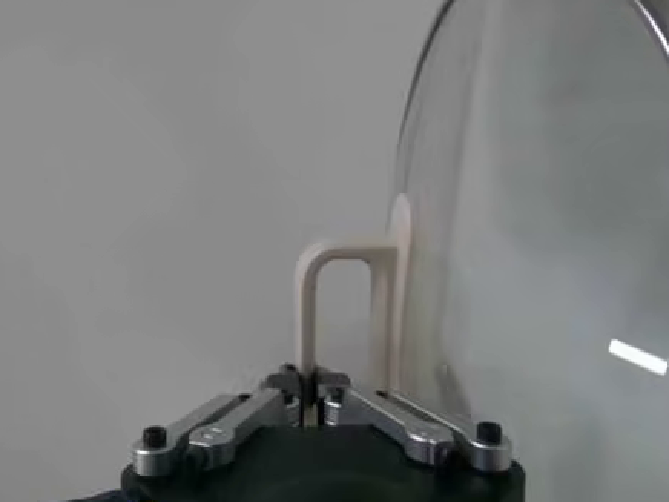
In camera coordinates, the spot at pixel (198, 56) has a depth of 558 millimeters.
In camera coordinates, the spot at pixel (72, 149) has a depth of 573 millimeters.
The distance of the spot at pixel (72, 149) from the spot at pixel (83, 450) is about 392 millimeters.
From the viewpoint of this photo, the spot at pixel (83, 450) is 632 millimeters away.
